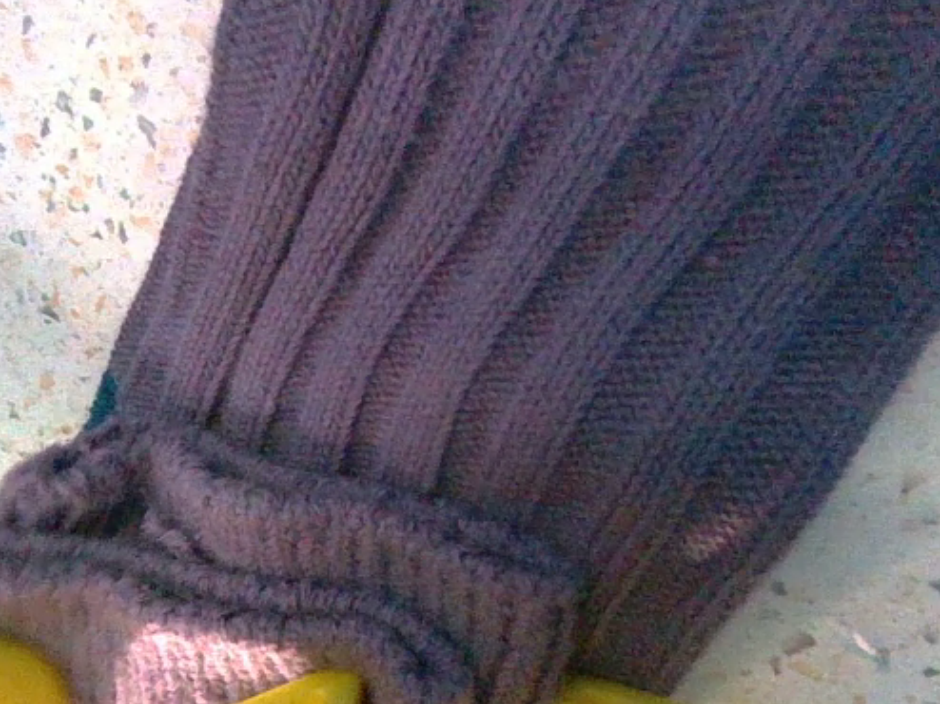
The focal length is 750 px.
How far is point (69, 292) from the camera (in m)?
0.111
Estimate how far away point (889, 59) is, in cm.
6.8
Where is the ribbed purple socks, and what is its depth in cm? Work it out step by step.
Location: (461, 347)
Endpoints: (206, 115), (820, 500)
Size in pixels = √((820 − 206)² + (500 − 115)²) = 725 px
Actual size ≈ 8.5 cm
Distance from the camera = focal length × actual size ÷ size in pixels = 750 × 8.5 ÷ 725 = 8.8 cm
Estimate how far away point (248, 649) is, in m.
0.085
